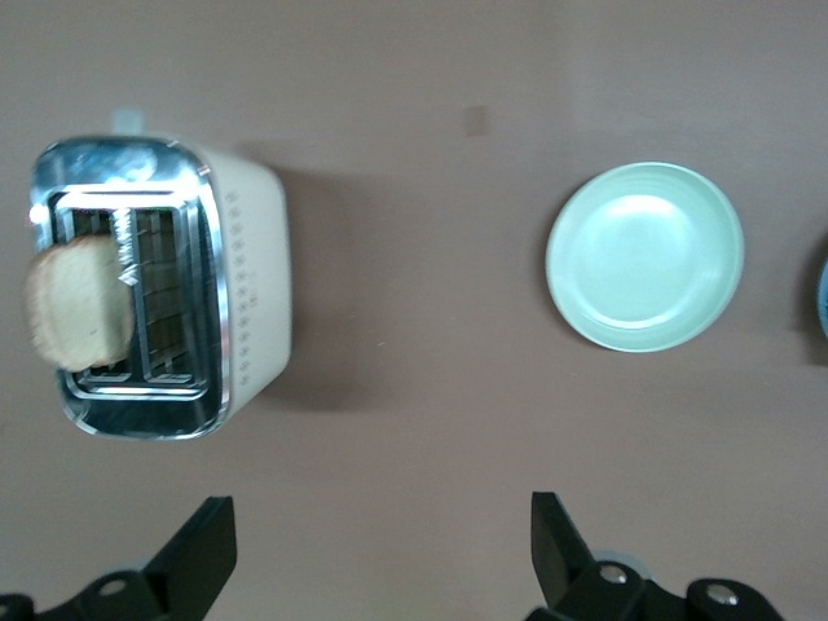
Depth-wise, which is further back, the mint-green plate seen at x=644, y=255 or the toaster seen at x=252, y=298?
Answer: the mint-green plate
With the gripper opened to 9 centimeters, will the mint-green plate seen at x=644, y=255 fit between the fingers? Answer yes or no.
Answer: no
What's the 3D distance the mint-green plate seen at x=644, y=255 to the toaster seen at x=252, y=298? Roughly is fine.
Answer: 41 centimeters
